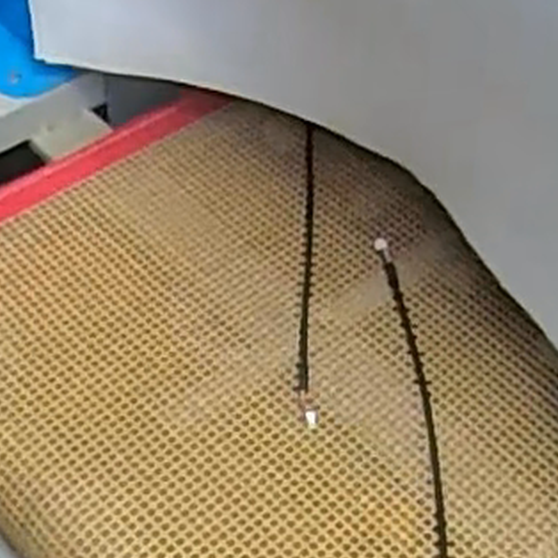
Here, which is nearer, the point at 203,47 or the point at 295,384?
the point at 295,384

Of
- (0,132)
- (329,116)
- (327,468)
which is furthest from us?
(0,132)

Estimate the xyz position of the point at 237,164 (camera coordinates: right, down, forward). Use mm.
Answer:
(-24, -65, 647)

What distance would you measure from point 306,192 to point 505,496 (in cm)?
21.3

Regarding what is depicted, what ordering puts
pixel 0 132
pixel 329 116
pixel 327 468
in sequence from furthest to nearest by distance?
pixel 0 132 → pixel 329 116 → pixel 327 468

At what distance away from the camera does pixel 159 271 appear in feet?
1.908

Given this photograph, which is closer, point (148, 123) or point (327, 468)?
point (327, 468)

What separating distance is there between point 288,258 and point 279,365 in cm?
7.4

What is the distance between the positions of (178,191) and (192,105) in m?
0.068

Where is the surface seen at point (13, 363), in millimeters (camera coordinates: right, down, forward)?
(-133, 42, 546)

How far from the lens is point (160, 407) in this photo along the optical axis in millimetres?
532

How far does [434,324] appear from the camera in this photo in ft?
1.871

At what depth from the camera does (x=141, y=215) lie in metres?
0.606

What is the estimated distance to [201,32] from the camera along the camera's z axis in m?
0.586

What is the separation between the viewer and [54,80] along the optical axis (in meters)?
0.655

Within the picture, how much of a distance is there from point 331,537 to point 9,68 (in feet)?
1.144

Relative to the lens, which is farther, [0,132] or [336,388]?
[0,132]

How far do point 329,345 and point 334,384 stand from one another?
0.025m

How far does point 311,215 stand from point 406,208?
0.172 feet

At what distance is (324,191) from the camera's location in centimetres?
61.4

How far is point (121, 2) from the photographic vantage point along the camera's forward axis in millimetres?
598

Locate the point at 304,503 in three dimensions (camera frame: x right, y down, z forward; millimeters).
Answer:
(12, 103, 494)

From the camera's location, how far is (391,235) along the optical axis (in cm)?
60.1
